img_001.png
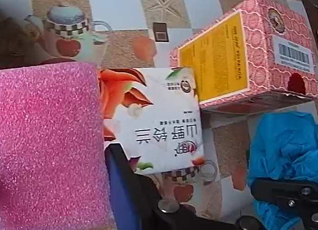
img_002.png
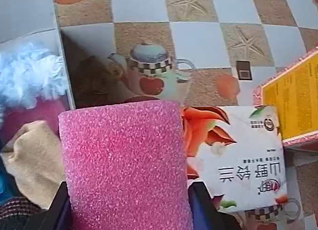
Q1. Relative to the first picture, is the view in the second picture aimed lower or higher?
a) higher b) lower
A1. a

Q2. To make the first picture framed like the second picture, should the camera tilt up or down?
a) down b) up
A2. b

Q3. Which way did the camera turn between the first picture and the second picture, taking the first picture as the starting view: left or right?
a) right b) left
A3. b

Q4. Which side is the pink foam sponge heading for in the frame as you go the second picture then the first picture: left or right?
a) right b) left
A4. b

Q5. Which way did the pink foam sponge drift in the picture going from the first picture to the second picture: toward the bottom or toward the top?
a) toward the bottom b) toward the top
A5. a

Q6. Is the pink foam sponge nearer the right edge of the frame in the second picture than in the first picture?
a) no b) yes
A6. b

